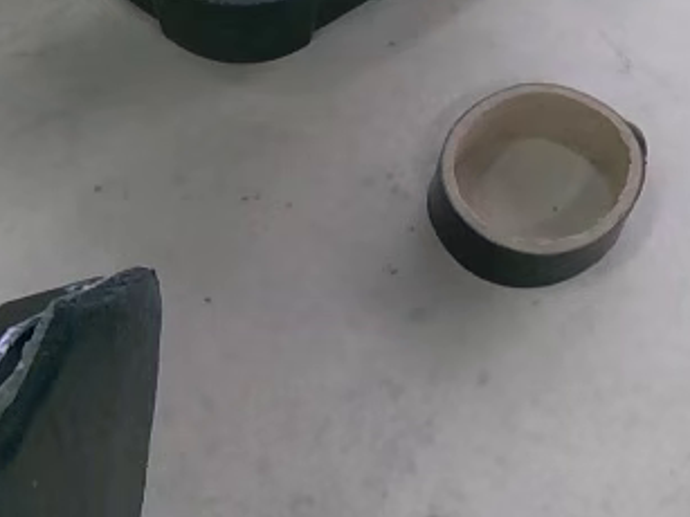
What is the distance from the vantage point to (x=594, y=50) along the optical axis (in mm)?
244

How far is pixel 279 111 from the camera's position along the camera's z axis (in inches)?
9.19

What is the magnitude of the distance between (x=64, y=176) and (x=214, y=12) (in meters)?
0.057

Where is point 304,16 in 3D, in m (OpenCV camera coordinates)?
(-0.011, -0.064, 0.233)

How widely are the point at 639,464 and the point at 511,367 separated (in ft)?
0.113

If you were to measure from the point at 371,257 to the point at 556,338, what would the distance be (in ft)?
0.156

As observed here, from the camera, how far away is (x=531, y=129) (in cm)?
22.5

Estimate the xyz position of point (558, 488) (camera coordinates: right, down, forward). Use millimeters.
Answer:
(46, 50, 192)

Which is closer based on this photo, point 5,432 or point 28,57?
point 5,432

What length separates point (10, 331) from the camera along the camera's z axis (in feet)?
0.246

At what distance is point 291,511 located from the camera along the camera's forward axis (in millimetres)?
192

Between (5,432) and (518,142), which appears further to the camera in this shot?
(518,142)

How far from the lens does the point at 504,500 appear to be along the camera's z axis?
19.1 cm

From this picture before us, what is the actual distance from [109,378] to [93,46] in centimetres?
18.0

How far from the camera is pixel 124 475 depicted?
88 millimetres

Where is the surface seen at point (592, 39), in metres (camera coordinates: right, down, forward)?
(0.070, -0.062, 0.246)

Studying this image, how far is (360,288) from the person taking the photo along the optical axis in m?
0.213

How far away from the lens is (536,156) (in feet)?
0.733

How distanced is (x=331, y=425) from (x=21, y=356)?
0.133 metres

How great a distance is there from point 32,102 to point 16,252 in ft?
0.147

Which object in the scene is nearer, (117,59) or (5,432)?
(5,432)
